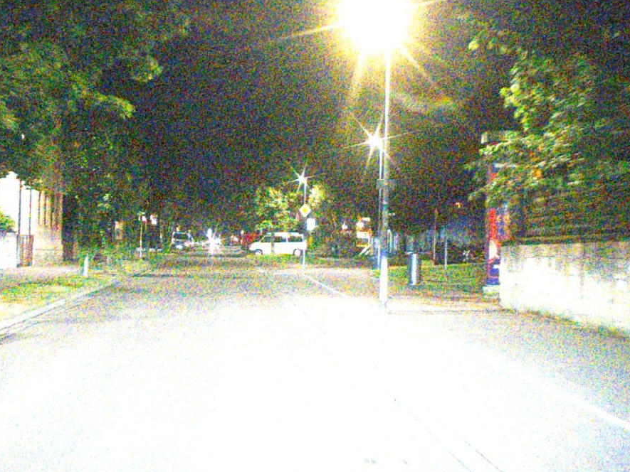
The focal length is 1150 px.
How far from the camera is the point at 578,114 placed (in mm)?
20570

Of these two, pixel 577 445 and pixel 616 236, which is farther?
pixel 616 236

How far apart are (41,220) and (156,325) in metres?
35.2

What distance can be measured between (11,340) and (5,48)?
727 cm

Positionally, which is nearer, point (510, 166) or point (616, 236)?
point (616, 236)

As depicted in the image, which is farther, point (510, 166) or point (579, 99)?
point (510, 166)

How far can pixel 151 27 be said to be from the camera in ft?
74.6

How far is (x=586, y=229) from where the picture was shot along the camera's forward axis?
67.4ft

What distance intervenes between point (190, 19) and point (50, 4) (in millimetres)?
3311

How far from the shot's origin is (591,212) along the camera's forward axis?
20.2 meters

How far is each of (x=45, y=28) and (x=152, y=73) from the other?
300cm

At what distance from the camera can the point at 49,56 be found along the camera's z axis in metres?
20.7

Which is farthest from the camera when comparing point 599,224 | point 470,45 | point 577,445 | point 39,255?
point 39,255

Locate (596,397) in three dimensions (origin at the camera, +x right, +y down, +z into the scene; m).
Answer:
(2.69, 1.47, 11.15)

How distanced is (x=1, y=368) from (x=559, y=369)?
6600mm

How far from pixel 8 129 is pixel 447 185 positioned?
56714mm

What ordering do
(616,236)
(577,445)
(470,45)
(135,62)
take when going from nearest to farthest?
1. (577,445)
2. (616,236)
3. (470,45)
4. (135,62)

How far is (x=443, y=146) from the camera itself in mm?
73773

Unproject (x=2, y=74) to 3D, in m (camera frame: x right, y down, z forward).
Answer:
(-5.66, -2.79, 20.56)

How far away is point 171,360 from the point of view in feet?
48.9

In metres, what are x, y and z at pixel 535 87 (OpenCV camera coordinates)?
(3.95, -2.54, 20.82)

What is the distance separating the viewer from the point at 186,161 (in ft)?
233

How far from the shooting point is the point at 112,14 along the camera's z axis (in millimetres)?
23028
